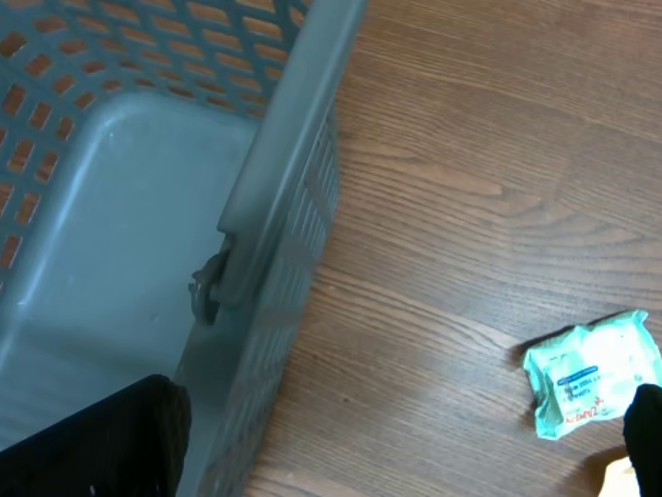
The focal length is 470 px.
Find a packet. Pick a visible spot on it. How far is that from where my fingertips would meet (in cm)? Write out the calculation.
Where the fingertips would meet: pixel (397, 405), depth ≈ 9.5 cm
Packet: pixel (589, 366), depth ≈ 36.6 cm
Ahead = object depth - fingertip depth = 36.6 - 9.5 = 27.1 cm
Right of the fingertips ≈ 15.0 cm
Down from the fingertips ≈ 6.5 cm
Distance = sqrt(ahead^2 + right^2 + down^2) = sqrt(27.1^2 + 15.0^2 + 6.5^2) = 31.6 cm
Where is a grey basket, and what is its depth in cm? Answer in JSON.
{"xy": [123, 83], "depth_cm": 38.4}
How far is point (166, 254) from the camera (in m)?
0.384
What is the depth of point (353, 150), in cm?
42.3
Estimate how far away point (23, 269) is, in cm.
36.9
